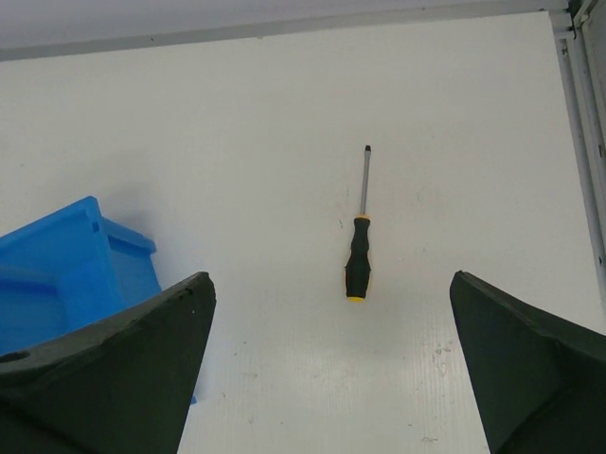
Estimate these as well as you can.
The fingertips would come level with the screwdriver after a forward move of 21.5 cm.
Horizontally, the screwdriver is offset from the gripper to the right.
